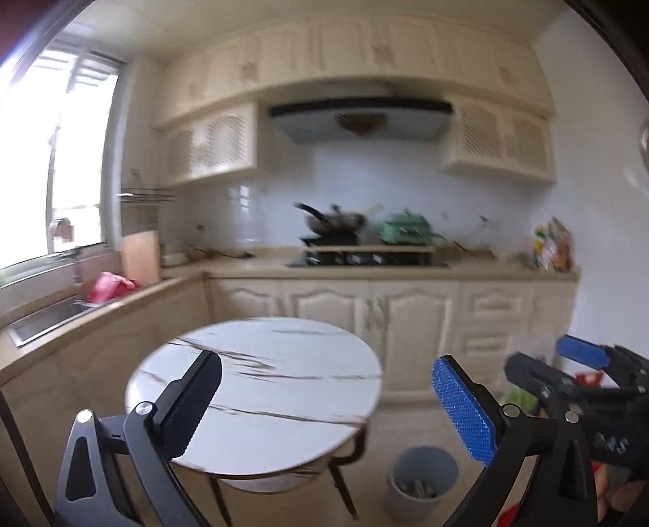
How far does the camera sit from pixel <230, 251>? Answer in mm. About 1752 mm.
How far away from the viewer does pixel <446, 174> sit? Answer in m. About 1.453 m.
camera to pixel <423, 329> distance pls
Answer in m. About 1.162 m.
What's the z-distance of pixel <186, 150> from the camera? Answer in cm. About 134.6 cm.
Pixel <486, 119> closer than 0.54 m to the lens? Nope.
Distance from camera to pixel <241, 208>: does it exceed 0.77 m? Yep.
